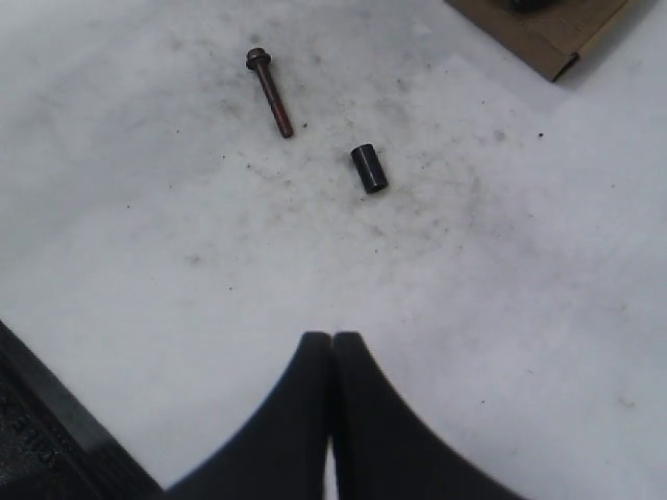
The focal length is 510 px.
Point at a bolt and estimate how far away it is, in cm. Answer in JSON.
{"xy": [257, 61], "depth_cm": 40.5}
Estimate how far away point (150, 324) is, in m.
0.368
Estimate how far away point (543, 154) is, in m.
0.399
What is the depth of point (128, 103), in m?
0.411
